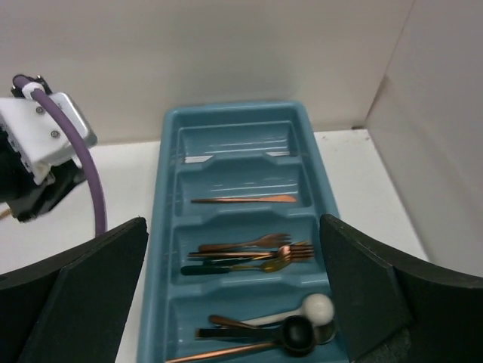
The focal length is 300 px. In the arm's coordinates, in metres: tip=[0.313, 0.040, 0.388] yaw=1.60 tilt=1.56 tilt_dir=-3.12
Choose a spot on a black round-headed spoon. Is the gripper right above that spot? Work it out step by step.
Black round-headed spoon: at (296, 333)
Going straight down, the gripper lands at: (246, 352)
Gap right in the picture ≈ 0.071 m
Gap up in the picture ≈ 0.020 m
Picture right, in the arm's axes = (cos(yaw), sin(yaw)) = (cos(1.60), sin(1.60)) = (-0.029, 1.000)
Picture up, in the arm's axes = (-sin(yaw), cos(yaw)) = (-1.000, -0.029)
Move = gap right × picture right + gap up × picture up = 0.071 × (-0.029, 1.000) + 0.020 × (-1.000, -0.029) = (-0.022, 0.070) m
Target = tip + move = (0.313, 0.040) + (-0.022, 0.070) = (0.291, 0.110) m
Length of the move = √((-0.022)² + 0.070²) = 0.073 m
Lined up (within 0.02 m)? 0.073 ≥ 0.02, so no
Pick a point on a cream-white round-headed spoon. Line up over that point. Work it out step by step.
Cream-white round-headed spoon: at (313, 308)
Going straight down, the gripper lands at: (246, 352)
Gap right in the picture ≈ 0.098 m
Gap up in the picture ≈ 0.050 m
Picture right, in the arm's axes = (cos(yaw), sin(yaw)) = (cos(1.60), sin(1.60)) = (-0.029, 1.000)
Picture up, in the arm's axes = (-sin(yaw), cos(yaw)) = (-1.000, -0.029)
Move = gap right × picture right + gap up × picture up = 0.098 × (-0.029, 1.000) + 0.050 × (-1.000, -0.029) = (-0.053, 0.097) m
Target = tip + move = (0.313, 0.040) + (-0.053, 0.097) = (0.260, 0.137) m
Length of the move = √((-0.053)² + 0.097²) = 0.111 m
Lined up before the move (within 0.02 m)? 0.111 ≥ 0.02, so no
